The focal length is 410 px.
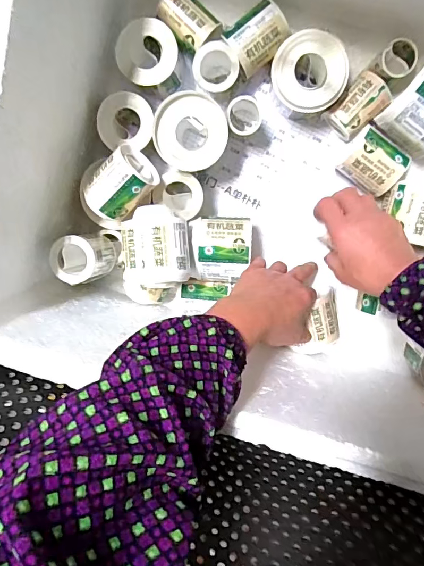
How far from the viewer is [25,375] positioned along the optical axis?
35.1cm

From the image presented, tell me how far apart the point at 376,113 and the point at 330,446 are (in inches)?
13.29

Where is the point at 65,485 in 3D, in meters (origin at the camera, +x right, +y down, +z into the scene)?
(-0.074, 0.102, 0.206)

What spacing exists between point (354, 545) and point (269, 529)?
6.5 centimetres

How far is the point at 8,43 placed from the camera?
0.927ft

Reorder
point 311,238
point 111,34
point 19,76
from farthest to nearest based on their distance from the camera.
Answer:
point 311,238
point 111,34
point 19,76

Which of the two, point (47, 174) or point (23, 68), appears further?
point (47, 174)

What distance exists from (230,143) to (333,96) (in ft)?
0.411

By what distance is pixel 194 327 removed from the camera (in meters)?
0.306

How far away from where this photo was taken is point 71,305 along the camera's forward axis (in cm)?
43.5

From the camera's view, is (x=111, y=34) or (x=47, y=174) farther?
(x=111, y=34)

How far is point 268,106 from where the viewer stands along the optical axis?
1.550ft

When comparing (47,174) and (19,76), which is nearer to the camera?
(19,76)

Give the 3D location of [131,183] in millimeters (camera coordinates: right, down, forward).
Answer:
(-77, -96, 393)

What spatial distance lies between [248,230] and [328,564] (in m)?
0.301

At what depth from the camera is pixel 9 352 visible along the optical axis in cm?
33.8

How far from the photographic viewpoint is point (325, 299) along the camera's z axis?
1.510ft

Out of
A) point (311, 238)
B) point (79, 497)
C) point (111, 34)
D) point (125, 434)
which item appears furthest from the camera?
point (311, 238)

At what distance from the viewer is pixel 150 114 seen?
423 mm

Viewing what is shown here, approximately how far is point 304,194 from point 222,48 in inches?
7.18

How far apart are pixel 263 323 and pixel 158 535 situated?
18.2 centimetres

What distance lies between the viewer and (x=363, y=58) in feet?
1.441

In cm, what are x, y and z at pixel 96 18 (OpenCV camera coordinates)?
(-11.2, -25.7, 39.7)
